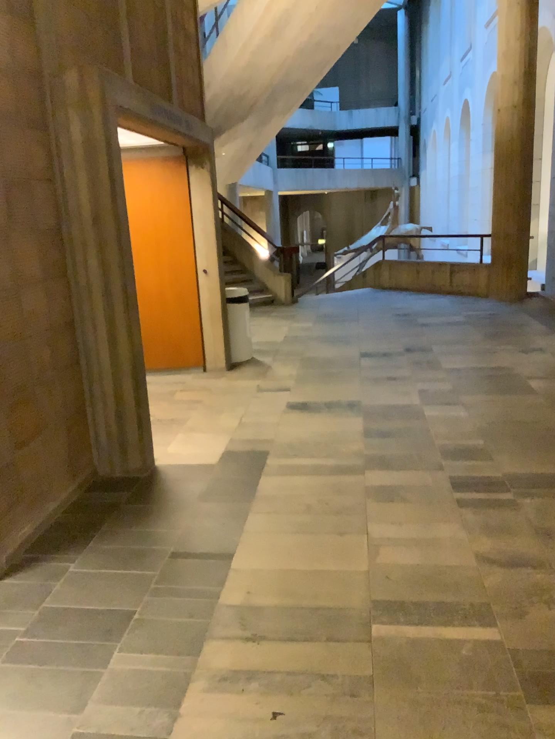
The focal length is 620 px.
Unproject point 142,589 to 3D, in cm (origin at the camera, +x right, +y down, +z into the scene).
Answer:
(-55, 94, 254)

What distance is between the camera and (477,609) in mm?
2301

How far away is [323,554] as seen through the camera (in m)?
2.74

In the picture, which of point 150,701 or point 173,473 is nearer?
point 150,701

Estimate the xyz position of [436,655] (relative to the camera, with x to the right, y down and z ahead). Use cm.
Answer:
(54, 99, 208)

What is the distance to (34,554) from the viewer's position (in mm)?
2826

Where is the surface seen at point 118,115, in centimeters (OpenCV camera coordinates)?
(-94, -147, 368)

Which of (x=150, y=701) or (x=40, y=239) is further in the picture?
(x=40, y=239)

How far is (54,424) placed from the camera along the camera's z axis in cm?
326

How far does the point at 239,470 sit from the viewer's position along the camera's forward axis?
3.67 m

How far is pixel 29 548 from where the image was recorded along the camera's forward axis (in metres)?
2.88

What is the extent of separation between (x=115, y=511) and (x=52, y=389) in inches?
28.2

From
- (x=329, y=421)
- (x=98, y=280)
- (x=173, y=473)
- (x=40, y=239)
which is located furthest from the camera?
(x=329, y=421)

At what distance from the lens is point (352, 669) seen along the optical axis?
2.04m

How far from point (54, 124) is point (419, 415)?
2989mm

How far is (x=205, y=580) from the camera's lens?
259 centimetres

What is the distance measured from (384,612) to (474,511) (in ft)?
3.05

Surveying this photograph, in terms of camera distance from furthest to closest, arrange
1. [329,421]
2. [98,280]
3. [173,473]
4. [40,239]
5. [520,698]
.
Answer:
[329,421] → [173,473] → [98,280] → [40,239] → [520,698]

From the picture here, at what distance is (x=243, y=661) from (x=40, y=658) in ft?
2.35

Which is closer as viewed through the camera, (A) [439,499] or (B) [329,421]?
(A) [439,499]

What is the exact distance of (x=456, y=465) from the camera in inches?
141

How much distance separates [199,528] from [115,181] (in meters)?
1.87

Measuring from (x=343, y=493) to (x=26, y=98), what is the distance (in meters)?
2.57
